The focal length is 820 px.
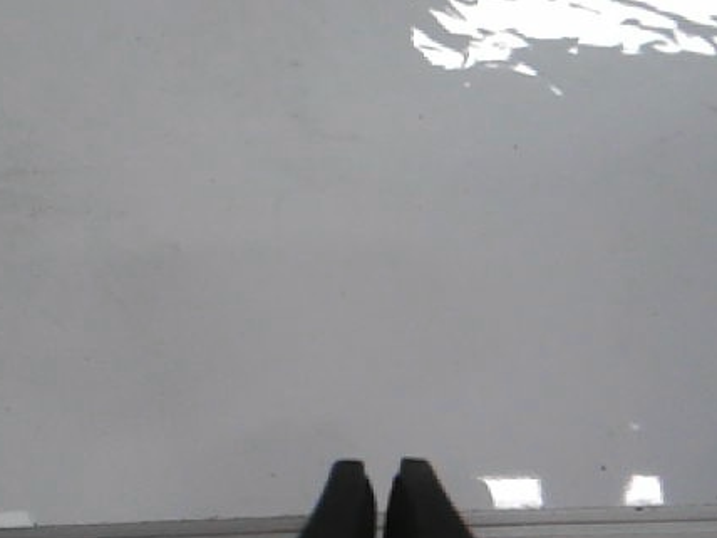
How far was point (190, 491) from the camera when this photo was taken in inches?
6.66

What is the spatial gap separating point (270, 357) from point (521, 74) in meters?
0.081

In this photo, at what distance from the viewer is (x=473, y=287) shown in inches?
6.74

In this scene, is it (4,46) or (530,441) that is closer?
(530,441)

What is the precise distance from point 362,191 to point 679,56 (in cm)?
7.3

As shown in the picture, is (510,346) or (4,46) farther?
(4,46)

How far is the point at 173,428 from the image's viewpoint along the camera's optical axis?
0.558 feet

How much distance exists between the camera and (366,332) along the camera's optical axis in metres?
0.172

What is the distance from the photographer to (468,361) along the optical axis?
6.65 inches

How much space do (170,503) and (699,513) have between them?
10.5 centimetres

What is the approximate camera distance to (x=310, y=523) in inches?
3.66

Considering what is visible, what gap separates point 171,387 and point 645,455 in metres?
0.097

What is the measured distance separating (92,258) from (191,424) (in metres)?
0.042

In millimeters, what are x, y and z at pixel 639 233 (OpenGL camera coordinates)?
(58, 7, -170)

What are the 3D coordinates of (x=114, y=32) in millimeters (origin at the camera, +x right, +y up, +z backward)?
(-54, 52, -188)

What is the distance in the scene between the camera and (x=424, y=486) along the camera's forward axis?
0.103 metres

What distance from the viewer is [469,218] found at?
17.4 cm

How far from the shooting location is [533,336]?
6.63 inches

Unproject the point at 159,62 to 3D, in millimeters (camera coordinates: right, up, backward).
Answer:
(-44, 45, -185)

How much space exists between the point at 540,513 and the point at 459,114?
8.4cm
